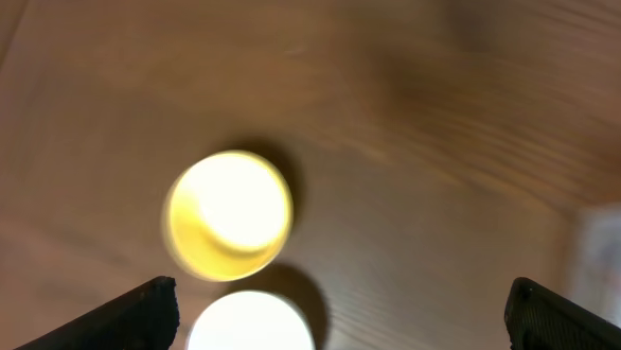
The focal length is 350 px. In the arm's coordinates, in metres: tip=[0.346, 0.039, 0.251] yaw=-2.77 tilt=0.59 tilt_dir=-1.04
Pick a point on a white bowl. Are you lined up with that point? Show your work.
White bowl: pixel (251, 328)
Spot straight below the gripper: (362, 239)
Offset right in the image ≈ -0.112 m
Offset up in the image ≈ -0.093 m
Image right, in the arm's axes = (cos(yaw), sin(yaw)) = (cos(-2.77), sin(-2.77)) = (-0.932, -0.363)
Image up, in the arm's axes = (-sin(yaw), cos(yaw)) = (0.363, -0.932)
Move = offset right × image right + offset up × image up = -0.112 × (-0.932, -0.363) + (-0.093) × (0.363, -0.932) = (0.071, 0.127) m
New position = tip + move = (0.346, 0.039) + (0.071, 0.127) = (0.417, 0.166) m
Distance to move = √(0.071² + 0.127²) = 0.145 m
Lined up (within 0.02 m)? 0.145 ≥ 0.02, so no
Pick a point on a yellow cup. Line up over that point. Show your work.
Yellow cup: pixel (230, 215)
Spot straight below the gripper: (362, 239)
Offset right in the image ≈ -0.143 m
Offset up in the image ≈ 0.022 m
Image right, in the arm's axes = (cos(yaw), sin(yaw)) = (cos(-2.77), sin(-2.77)) = (-0.932, -0.363)
Image up, in the arm's axes = (-sin(yaw), cos(yaw)) = (0.363, -0.932)
Move = offset right × image right + offset up × image up = -0.143 × (-0.932, -0.363) + 0.022 × (0.363, -0.932) = (0.141, 0.031) m
New position = tip + move = (0.346, 0.039) + (0.141, 0.031) = (0.487, 0.070) m
Distance to move = √(0.141² + 0.031²) = 0.144 m
Already lined up (within 0.02 m)? 0.144 ≥ 0.02, so no
